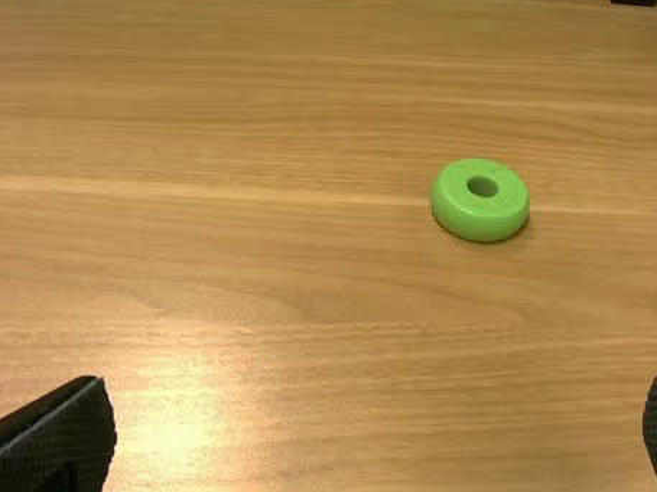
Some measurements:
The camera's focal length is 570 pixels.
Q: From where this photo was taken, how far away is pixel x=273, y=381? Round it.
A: 23 centimetres
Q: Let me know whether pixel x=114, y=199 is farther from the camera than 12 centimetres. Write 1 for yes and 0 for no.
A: 1
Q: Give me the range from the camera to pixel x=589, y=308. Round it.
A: 26 centimetres
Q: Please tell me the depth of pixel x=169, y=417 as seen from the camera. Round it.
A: 22 centimetres
